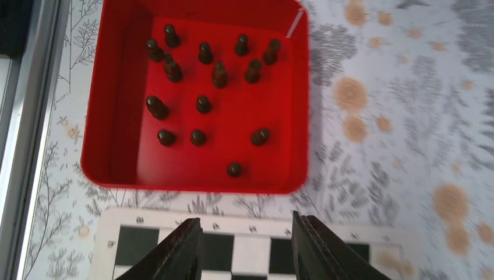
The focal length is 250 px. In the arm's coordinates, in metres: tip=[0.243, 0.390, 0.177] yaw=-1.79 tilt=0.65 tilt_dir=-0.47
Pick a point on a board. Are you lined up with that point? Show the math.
Board: pixel (247, 243)
Where the gripper would land, going straight down: (225, 203)
Gap right in the picture ≈ 0.023 m
Gap up in the picture ≈ -0.039 m
Picture right, in the arm's axes = (cos(yaw), sin(yaw)) = (cos(-1.79), sin(-1.79)) = (-0.217, -0.976)
Picture up, in the arm's axes = (-sin(yaw), cos(yaw)) = (0.976, -0.217)
Move = gap right × picture right + gap up × picture up = 0.023 × (-0.217, -0.976) + (-0.039) × (0.976, -0.217) = (-0.043, -0.014) m
Target = tip + move = (0.243, 0.390) + (-0.043, -0.014) = (0.200, 0.376) m
Distance to move = √((-0.043)² + (-0.014)²) = 0.045 m
Lined up (within 0.02 m)? 0.045 ≥ 0.02, so no
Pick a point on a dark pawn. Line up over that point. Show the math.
Dark pawn: pixel (270, 56)
Where the gripper would land, going straight down: (225, 203)
Gap right in the picture ≈ 0.044 m
Gap up in the picture ≈ 0.153 m
Picture right, in the arm's axes = (cos(yaw), sin(yaw)) = (cos(-1.79), sin(-1.79)) = (-0.217, -0.976)
Picture up, in the arm's axes = (-sin(yaw), cos(yaw)) = (0.976, -0.217)
Move = gap right × picture right + gap up × picture up = 0.044 × (-0.217, -0.976) + 0.153 × (0.976, -0.217) = (0.140, -0.076) m
Target = tip + move = (0.243, 0.390) + (0.140, -0.076) = (0.383, 0.314) m
Distance to move = √(0.140² + (-0.076)²) = 0.159 m
Lined up before moving (within 0.02 m)? 0.159 ≥ 0.02, so no
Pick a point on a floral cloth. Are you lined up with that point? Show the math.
Floral cloth: pixel (402, 174)
Where the gripper would land, going straight down: (225, 203)
Gap right in the picture ≈ 0.202 m
Gap up in the picture ≈ 0.030 m
Picture right, in the arm's axes = (cos(yaw), sin(yaw)) = (cos(-1.79), sin(-1.79)) = (-0.217, -0.976)
Picture up, in the arm's axes = (-sin(yaw), cos(yaw)) = (0.976, -0.217)
Move = gap right × picture right + gap up × picture up = 0.202 × (-0.217, -0.976) + 0.030 × (0.976, -0.217) = (-0.015, -0.204) m
Target = tip + move = (0.243, 0.390) + (-0.015, -0.204) = (0.228, 0.186) m
Distance to move = √((-0.015)² + (-0.204)²) = 0.205 m
Lined up (within 0.02 m)? 0.205 ≥ 0.02, so no
